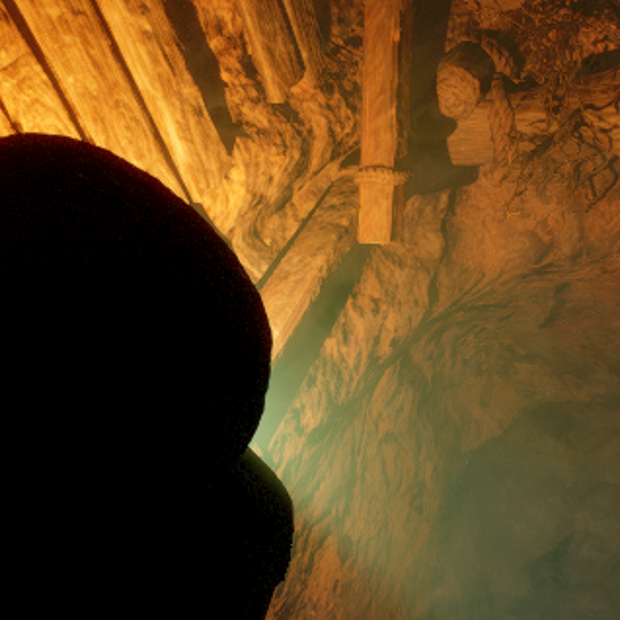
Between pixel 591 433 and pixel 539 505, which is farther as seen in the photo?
pixel 539 505

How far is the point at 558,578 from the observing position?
772 centimetres

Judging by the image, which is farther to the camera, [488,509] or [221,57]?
[488,509]

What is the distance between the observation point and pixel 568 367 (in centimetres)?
566

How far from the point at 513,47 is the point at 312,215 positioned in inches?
62.2

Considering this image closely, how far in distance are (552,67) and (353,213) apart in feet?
3.48

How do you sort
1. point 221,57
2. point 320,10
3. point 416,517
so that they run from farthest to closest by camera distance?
1. point 416,517
2. point 320,10
3. point 221,57

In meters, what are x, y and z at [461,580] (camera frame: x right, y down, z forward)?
(1.69, 3.10, 7.35)

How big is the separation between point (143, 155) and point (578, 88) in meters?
2.28

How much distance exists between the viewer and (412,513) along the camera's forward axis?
5239 mm

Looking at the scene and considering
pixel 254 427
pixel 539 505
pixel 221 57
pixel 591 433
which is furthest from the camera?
pixel 539 505

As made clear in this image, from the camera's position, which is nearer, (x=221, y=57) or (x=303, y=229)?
(x=221, y=57)

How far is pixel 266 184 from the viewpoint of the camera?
9.30 feet

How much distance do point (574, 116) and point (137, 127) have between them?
2.20 meters

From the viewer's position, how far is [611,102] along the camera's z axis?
10.4 ft

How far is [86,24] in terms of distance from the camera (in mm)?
1863

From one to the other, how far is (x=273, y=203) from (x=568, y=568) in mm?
6587

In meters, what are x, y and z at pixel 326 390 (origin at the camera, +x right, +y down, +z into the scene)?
(0.08, 0.48, 3.72)

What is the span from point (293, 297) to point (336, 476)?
2194 mm

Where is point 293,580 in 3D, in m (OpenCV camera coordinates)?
(-0.13, 1.78, 4.10)

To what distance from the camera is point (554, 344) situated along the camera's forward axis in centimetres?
545

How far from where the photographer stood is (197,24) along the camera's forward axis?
253cm

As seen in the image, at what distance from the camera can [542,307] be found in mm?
5131
